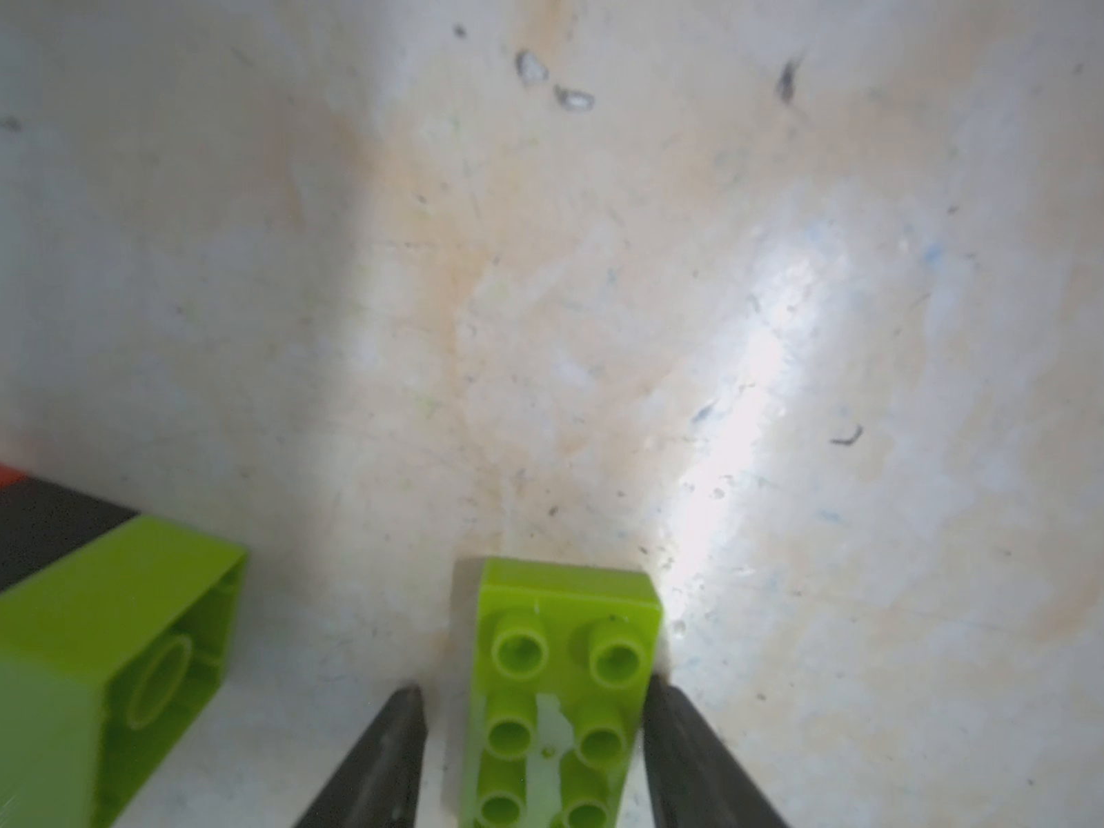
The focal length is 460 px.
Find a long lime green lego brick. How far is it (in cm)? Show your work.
Location: (568, 622)
Opposite edges: (470, 692), (642, 707)
Size in pixels = sqrt((642 - 470)**2 + (707 - 692)**2) = 173 px
Actual size ~ 3.0 cm
Depth = focal length * actual size / size in pixels = 460 * 3.0 / 173 = 8.0 cm
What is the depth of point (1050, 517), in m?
0.083
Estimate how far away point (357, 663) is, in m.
0.086
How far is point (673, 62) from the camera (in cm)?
6.3
